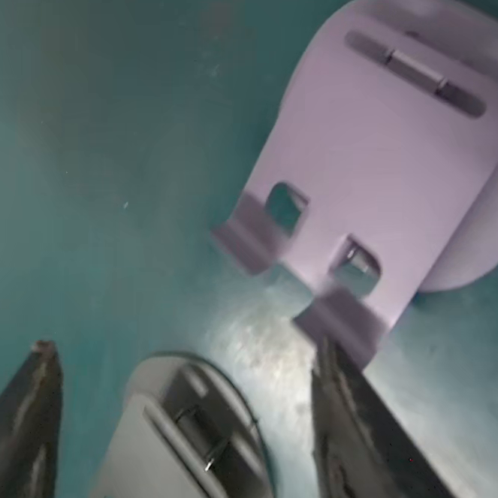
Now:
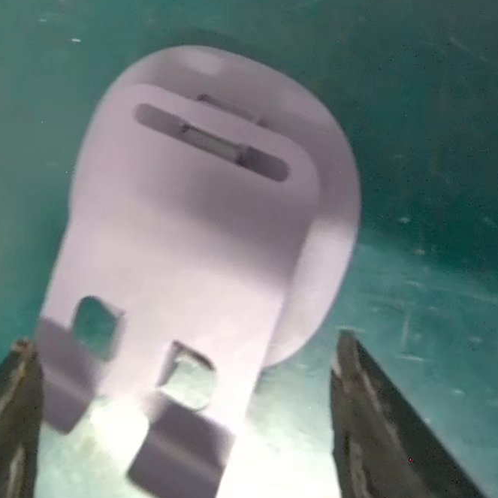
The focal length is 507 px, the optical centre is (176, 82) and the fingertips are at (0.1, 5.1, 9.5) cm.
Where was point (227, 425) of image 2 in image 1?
[383, 316]
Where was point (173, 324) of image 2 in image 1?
[352, 221]
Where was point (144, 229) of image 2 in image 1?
[338, 137]
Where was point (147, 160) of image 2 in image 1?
[350, 80]
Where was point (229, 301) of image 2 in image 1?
[404, 215]
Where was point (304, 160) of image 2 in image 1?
out of view
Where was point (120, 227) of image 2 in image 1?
[317, 133]
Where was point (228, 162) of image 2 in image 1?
[426, 92]
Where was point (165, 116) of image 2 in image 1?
[373, 44]
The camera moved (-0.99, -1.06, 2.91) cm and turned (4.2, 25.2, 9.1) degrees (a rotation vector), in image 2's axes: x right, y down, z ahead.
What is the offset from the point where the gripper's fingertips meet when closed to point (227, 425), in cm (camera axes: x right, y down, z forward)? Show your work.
Match in image 1: (383, 316)
Lens distortion: small
Without the rotation = (383, 316) rotated by (-4.2, -25.2, -9.1) degrees = (188, 323)
Parallax in y = 323 − 425 = -102 px
Pixels from centre = 323 − 82 = 241 px
Depth = (focal length × move down − pixels from centre × move ahead) / parallax = (507 × (-1.06) − 241 × 2.91) / (-102) = (-537.42 − 701.31) / (-102) = -1238.73 / (-102) = 12.1 cm
Right of the camera ≈ 1.2 cm
Down from the camera ≈ 7.6 cm
From the fingertips = (right, down, depth) − fingertips = (1.2, 7.6, 12.1) − (0.1, 5.1, 9.5) = (1.1, 2.5, 2.6) cm
Between the fingers? no
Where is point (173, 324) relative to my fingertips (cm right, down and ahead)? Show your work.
Match in image 1: (352, 221)
Lens distortion: small
Without the rotation = (352, 221) rotated by (-4.2, -25.2, -9.1) degrees = (146, 241)
Parallax in y = 241 − 324 = -83 px
Pixels from centre = 241 − 82 = 159 px
Depth = (focal length × move down − pixels from centre × move ahead) / parallax = (507 × (-1.06) − 159 × 2.91) / (-83) = (-537.42 − 462.69) / (-83) = -1000.11 / (-83) = 12.0 cm
Right of the camera ≈ -0.1 cm
Down from the camera ≈ 5.4 cm
From the fingertips = (right, down, depth) − fingertips = (-0.1, 5.4, 12.0) − (0.1, 5.1, 9.5) = (-0.2, 0.3, 2.5) cm
Between the fingers? no
